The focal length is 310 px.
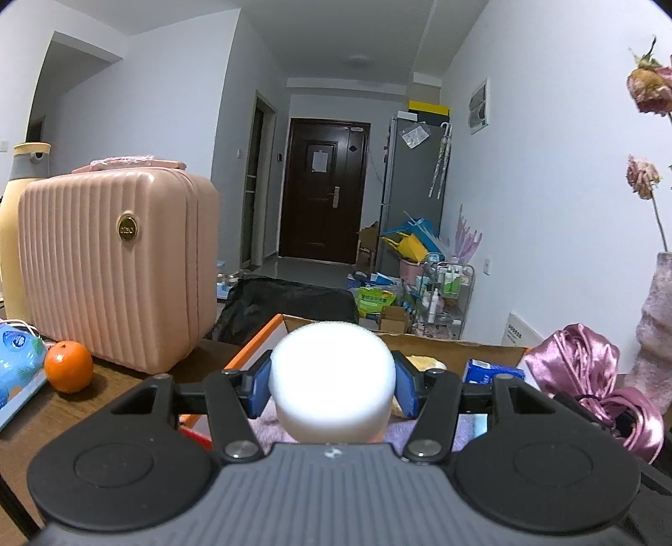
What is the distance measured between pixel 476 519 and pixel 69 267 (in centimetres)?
41.8

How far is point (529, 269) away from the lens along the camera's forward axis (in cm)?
113.8

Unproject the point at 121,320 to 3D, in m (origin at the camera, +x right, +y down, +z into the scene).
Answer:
(-0.234, 0.044, 0.286)

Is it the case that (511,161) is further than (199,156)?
No

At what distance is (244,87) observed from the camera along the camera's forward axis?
8.428 feet

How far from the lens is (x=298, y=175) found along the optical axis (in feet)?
14.576

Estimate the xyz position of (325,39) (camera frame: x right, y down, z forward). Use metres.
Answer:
(-0.098, -2.583, 2.641)

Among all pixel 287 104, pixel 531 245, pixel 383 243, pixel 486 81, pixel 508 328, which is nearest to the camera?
pixel 531 245

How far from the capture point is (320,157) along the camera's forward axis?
14.286 feet

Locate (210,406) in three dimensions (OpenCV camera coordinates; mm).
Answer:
(-34, 35, 78)

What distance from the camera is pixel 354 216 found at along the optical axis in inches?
178.65

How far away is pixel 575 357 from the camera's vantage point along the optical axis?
0.480 feet

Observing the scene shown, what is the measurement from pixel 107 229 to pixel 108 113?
10.804ft

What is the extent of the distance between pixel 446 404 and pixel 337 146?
4.659 m

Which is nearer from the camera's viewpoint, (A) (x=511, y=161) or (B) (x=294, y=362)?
(B) (x=294, y=362)

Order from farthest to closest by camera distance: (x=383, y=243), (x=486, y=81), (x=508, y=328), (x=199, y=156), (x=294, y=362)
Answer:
(x=383, y=243) > (x=199, y=156) > (x=486, y=81) > (x=508, y=328) > (x=294, y=362)

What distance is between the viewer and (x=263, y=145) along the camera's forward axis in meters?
3.674

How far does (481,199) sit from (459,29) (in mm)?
1590

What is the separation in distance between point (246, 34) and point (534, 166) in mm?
2760

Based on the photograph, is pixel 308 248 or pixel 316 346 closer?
pixel 316 346

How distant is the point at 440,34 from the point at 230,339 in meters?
2.870

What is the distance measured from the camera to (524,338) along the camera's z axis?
1086mm

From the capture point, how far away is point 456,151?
92.63 inches
